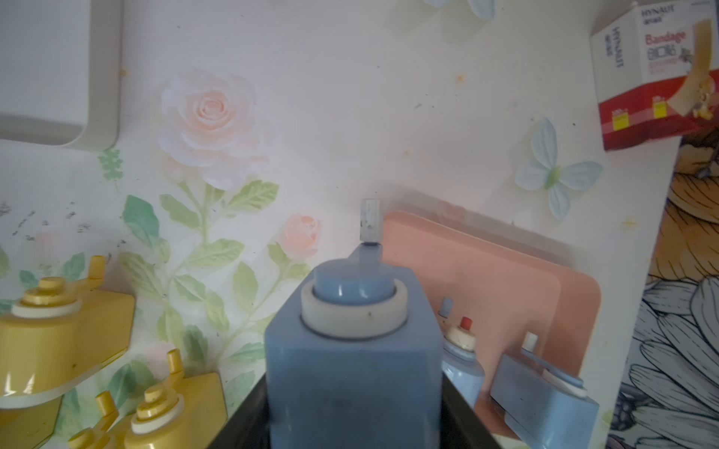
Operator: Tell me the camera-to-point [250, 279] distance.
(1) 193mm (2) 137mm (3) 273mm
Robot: (3)
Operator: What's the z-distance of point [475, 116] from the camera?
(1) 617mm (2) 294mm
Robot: (2)
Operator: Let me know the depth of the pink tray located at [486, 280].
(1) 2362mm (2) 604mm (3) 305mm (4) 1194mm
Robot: (3)
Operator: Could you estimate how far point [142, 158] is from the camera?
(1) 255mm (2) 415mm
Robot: (1)
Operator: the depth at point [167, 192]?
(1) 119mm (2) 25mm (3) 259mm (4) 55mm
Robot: (3)
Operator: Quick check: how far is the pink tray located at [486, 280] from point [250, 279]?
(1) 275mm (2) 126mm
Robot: (1)
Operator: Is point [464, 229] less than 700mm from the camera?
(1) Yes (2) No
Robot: (1)
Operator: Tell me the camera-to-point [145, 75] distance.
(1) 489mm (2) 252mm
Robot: (2)
